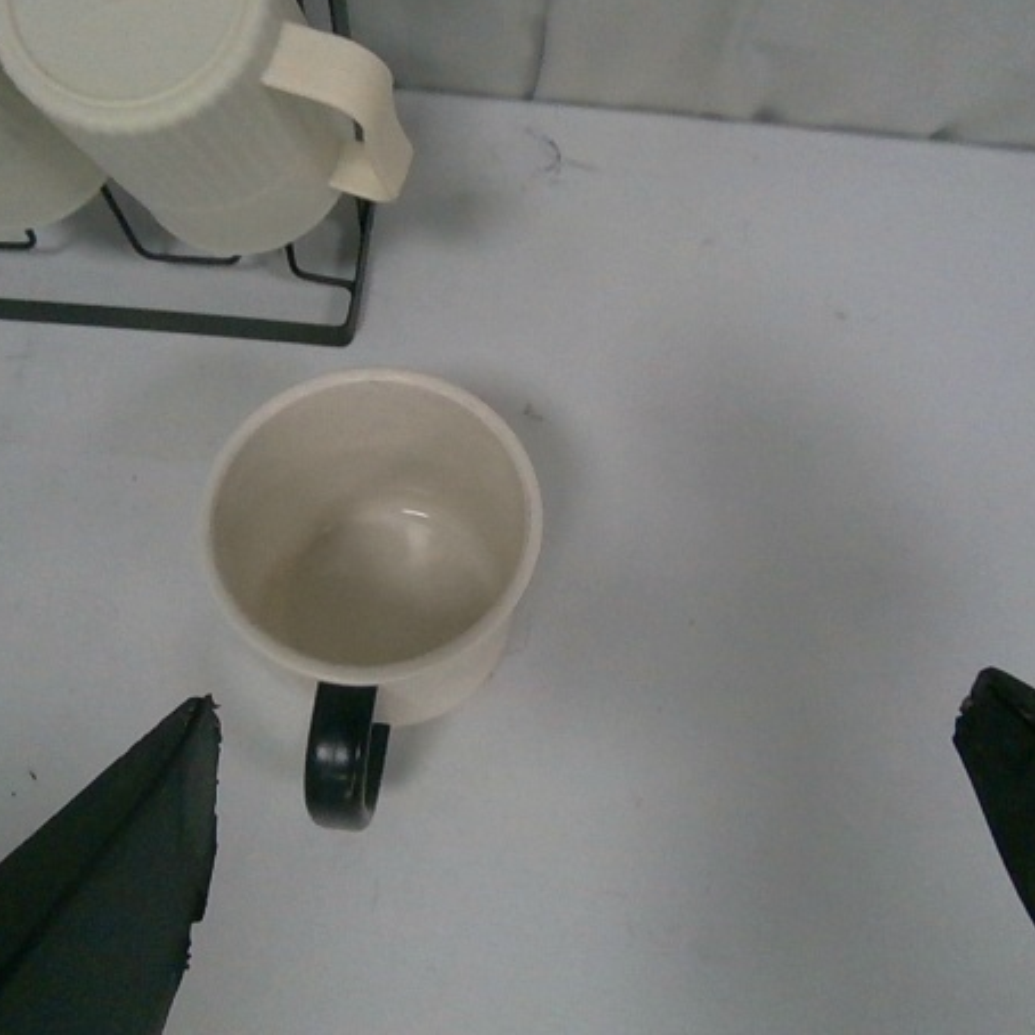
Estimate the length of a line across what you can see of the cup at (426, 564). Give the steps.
Real size ~ 8.3 cm
Opposite edges: (247, 642), (538, 517)
Apparent size = sqrt((538 - 247)**2 + (642 - 517)**2) = 317 px
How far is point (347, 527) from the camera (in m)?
0.34
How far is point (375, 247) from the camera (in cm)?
39.6
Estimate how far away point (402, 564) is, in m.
0.33
